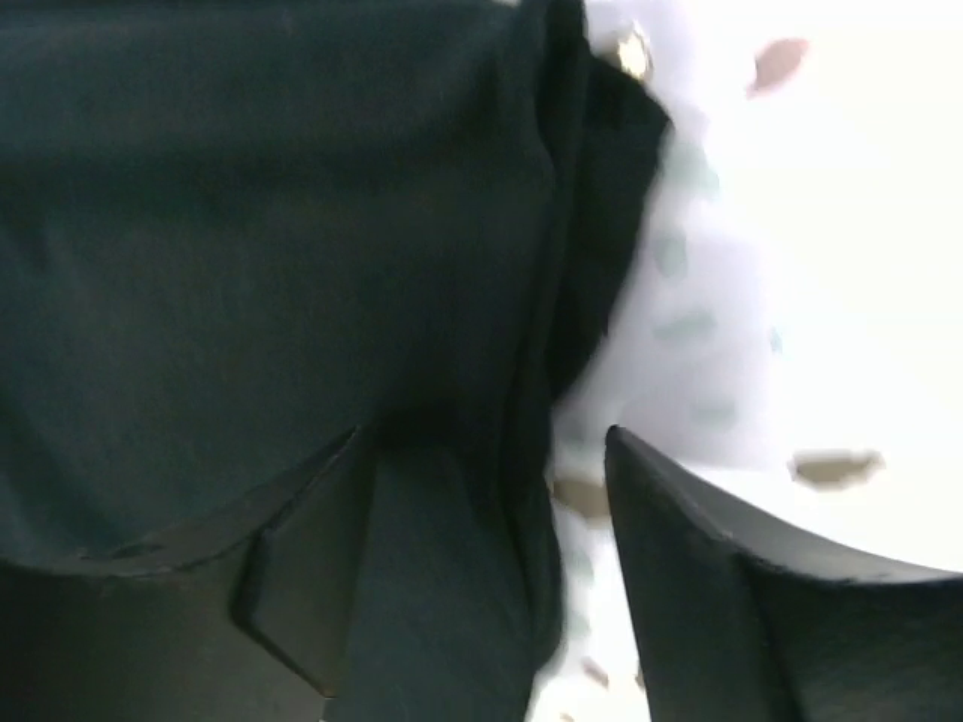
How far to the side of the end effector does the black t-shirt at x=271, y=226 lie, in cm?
Left 5.1 cm
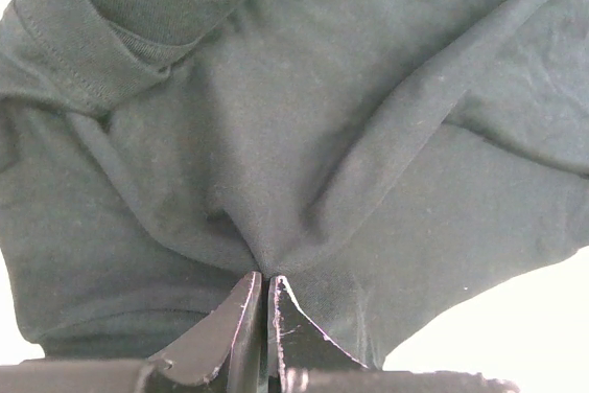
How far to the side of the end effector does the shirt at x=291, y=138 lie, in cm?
Right 1.1 cm
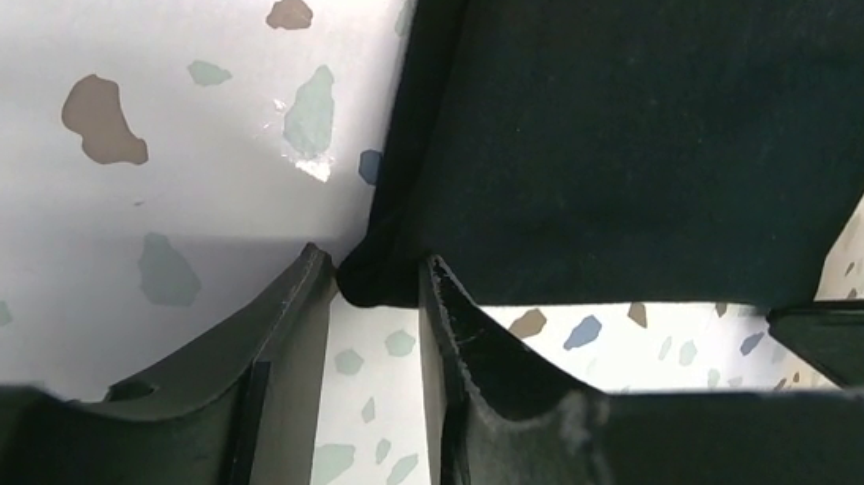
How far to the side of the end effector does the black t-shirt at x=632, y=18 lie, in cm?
Right 7.5 cm
